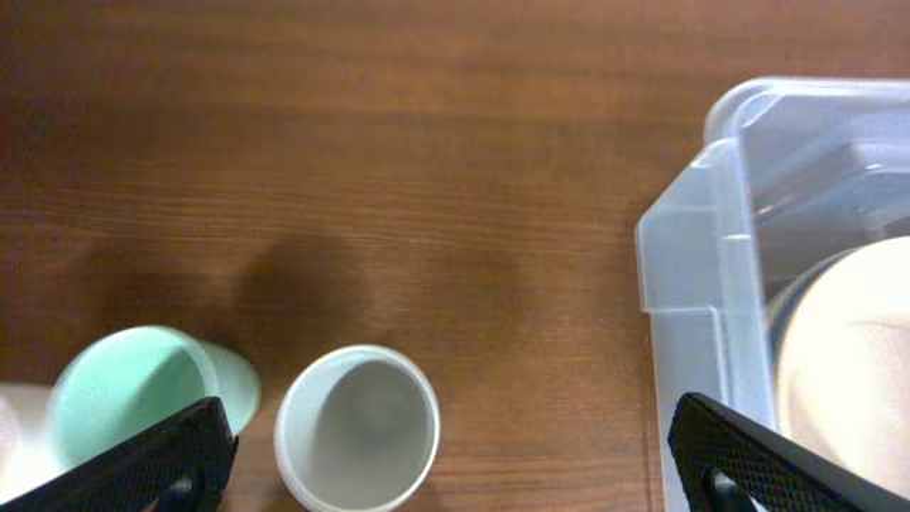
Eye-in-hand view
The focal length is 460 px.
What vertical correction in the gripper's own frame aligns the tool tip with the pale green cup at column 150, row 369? down 10.5 centimetres
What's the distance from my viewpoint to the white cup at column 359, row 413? 29.9 centimetres
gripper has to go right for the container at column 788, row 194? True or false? true
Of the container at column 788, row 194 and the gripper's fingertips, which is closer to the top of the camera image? the container at column 788, row 194
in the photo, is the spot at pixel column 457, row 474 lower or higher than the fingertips lower
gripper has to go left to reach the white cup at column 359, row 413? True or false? true
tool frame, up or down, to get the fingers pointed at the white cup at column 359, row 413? down
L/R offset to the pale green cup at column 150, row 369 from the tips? left 18.0 centimetres
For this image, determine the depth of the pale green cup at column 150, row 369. 26.9 centimetres
